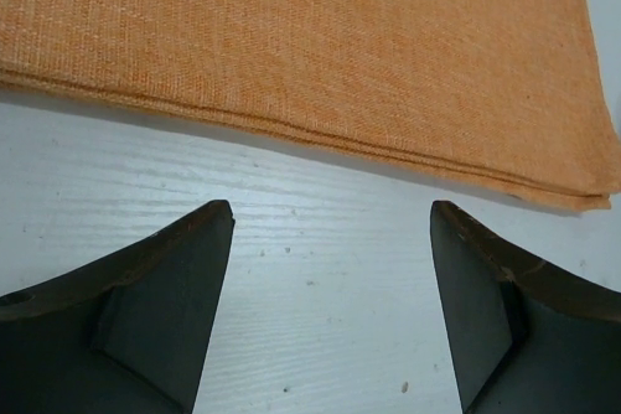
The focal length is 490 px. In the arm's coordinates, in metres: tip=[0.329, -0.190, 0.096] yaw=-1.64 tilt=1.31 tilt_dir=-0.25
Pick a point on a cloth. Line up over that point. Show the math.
Cloth: pixel (373, 6)
Going straight down, the gripper lands at: (231, 254)
Error right in the image ≈ 0.071 m
Error up in the image ≈ 0.157 m
Image right, in the arm's axes = (cos(yaw), sin(yaw)) = (cos(-1.64), sin(-1.64)) = (-0.069, -0.998)
Image up, in the arm's axes = (-sin(yaw), cos(yaw)) = (0.998, -0.069)
Move = error right * image right + error up * image up = 0.071 * (-0.069, -0.998) + 0.157 * (0.998, -0.069) = (0.152, -0.082) m
New position = tip + move = (0.329, -0.190) + (0.152, -0.082) = (0.481, -0.272) m
Length of the move = sqrt(0.152^2 + (-0.082)^2) = 0.173 m
Lined up to begin with (within 0.02 m)? 0.173 >= 0.02, so no
